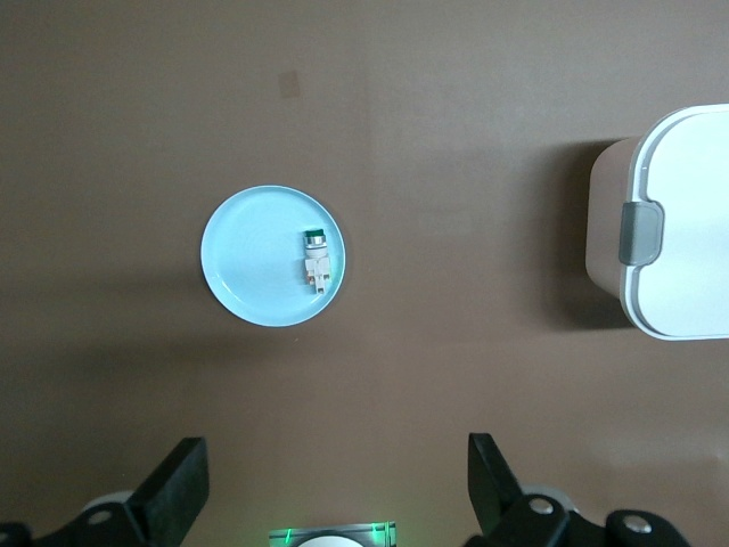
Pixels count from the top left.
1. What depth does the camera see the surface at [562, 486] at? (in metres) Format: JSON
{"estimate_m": 0.677}
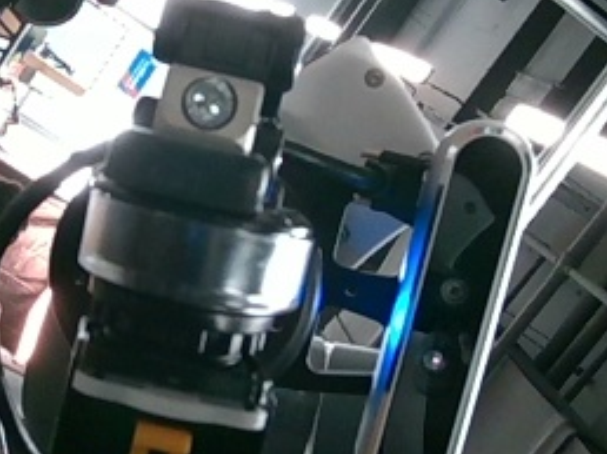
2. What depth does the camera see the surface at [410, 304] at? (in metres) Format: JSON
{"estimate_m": 0.247}
